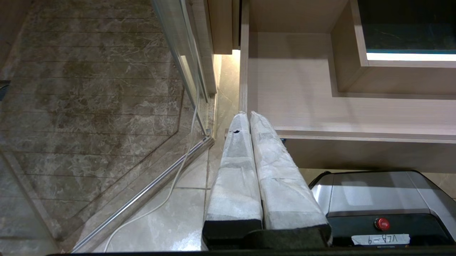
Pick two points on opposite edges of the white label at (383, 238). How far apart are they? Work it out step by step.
Actual size ~ 12.4 cm
Endpoints: (352, 240), (409, 238)
Size in pixels = sqrt((409 - 352)**2 + (240 - 238)**2) = 57 px
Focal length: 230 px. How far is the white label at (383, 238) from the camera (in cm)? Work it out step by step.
Depth = focal length * actual size / size in pixels = 230 * 12.4 / 57 = 50.0 cm
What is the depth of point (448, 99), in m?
0.571
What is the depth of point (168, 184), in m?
0.731
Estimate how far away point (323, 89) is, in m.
0.576
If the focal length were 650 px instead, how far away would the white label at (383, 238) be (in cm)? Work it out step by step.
Depth = focal length * actual size / size in pixels = 650 * 12.4 / 57 = 141.4 cm
